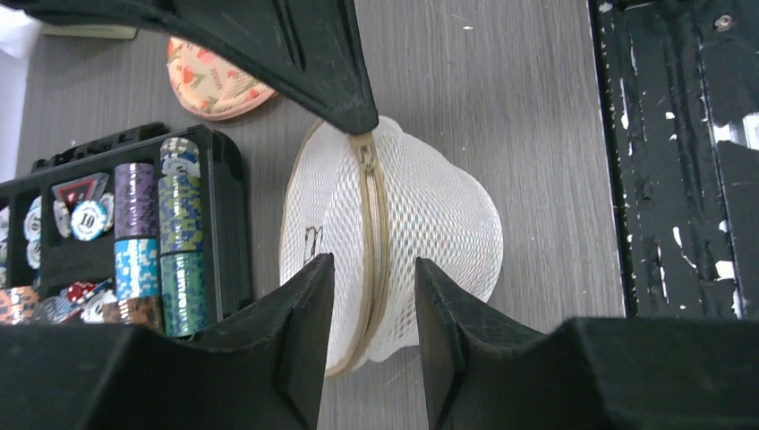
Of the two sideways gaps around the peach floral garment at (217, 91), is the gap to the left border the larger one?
No.
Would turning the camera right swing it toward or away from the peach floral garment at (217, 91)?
Away from.
